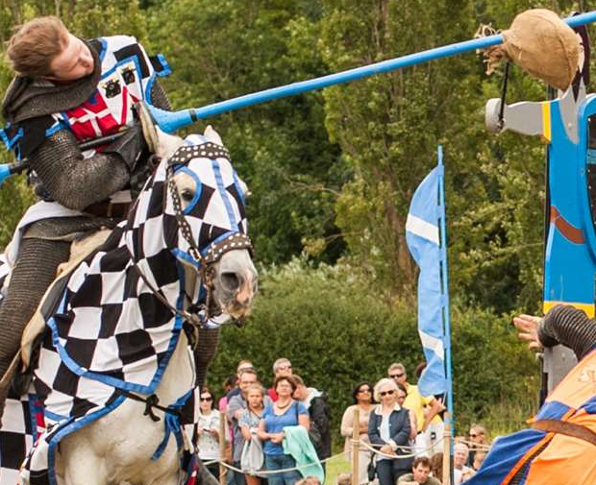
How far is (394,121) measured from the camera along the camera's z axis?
3447 cm

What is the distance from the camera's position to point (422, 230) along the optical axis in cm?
1916

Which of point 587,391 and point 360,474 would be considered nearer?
point 587,391

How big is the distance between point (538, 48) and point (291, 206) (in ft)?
117

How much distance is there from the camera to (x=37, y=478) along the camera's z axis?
900 cm

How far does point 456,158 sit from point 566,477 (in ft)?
87.0

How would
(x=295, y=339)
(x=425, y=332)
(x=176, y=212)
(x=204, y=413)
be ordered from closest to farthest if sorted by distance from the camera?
(x=176, y=212) → (x=425, y=332) → (x=204, y=413) → (x=295, y=339)

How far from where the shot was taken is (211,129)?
29.3ft

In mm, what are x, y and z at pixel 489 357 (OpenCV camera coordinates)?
(3274, 1969, 32825)

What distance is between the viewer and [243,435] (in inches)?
828

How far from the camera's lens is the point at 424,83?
34.4 meters

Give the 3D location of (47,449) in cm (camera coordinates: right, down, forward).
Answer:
(-112, 93, 868)

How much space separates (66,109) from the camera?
908 cm

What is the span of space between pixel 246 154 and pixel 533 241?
14.6 metres

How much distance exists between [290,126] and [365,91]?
1209cm

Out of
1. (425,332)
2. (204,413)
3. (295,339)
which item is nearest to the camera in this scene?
(425,332)

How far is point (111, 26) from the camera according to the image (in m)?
34.0

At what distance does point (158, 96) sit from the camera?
958 centimetres

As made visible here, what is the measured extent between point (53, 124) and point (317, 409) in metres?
12.6

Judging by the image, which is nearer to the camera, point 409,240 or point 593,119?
point 593,119

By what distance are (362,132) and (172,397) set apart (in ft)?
85.7

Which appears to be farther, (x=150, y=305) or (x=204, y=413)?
(x=204, y=413)

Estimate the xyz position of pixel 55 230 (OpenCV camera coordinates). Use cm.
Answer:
(-113, -6, 906)
